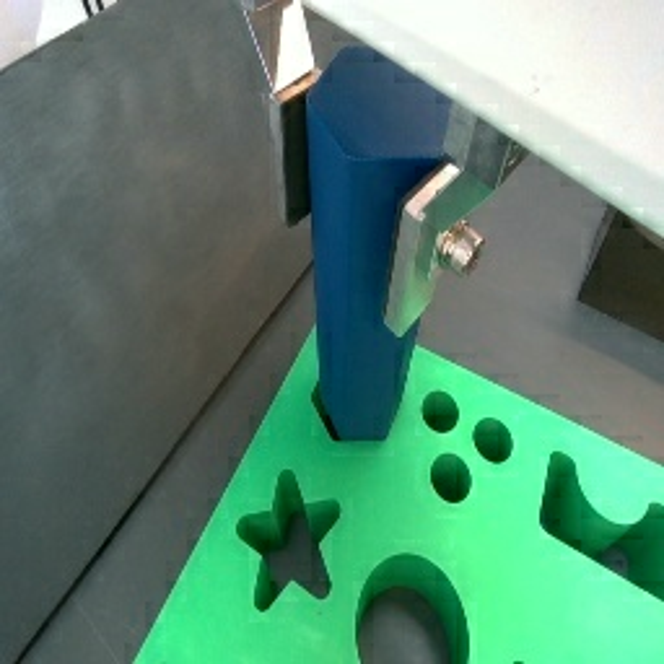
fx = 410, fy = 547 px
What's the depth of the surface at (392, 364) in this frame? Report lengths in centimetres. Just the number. 18.4
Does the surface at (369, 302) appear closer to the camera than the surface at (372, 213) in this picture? No
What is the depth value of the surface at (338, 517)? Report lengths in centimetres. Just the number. 22.8
